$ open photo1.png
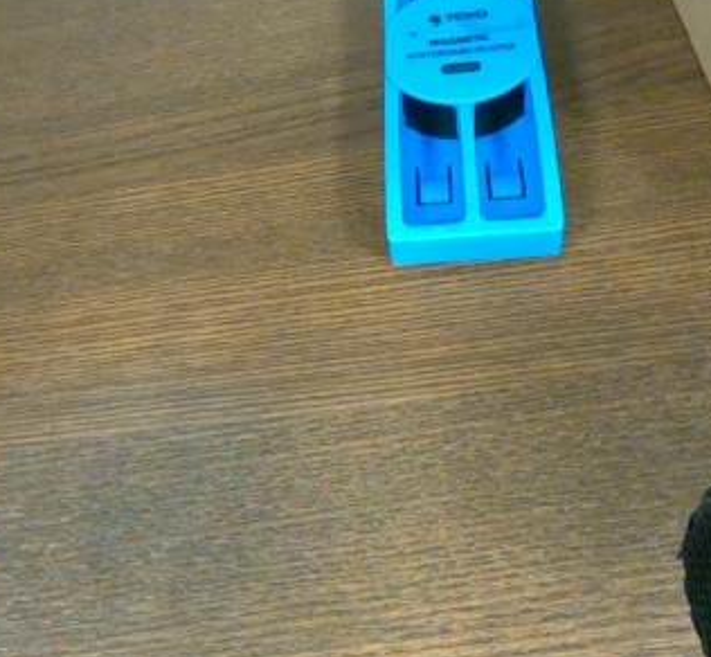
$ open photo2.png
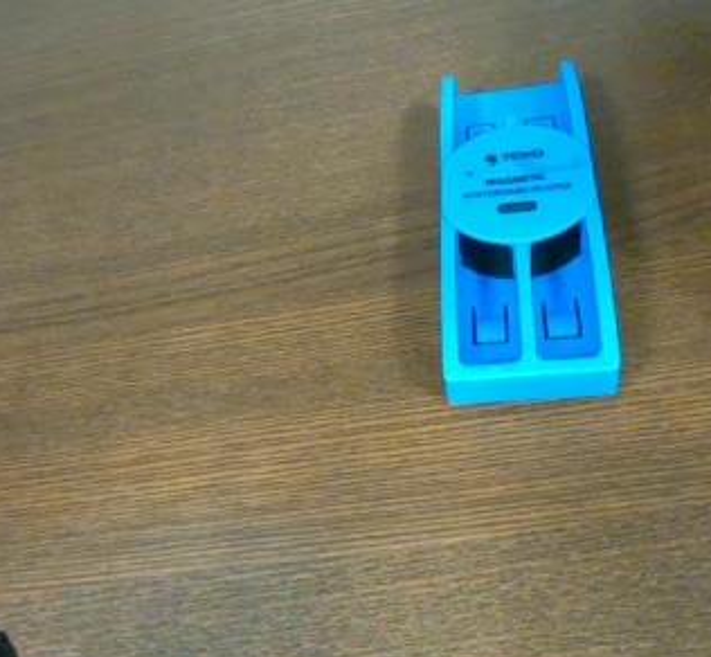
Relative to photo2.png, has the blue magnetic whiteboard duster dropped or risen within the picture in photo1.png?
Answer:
Risen.
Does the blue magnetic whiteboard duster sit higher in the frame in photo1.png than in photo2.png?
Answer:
Yes.
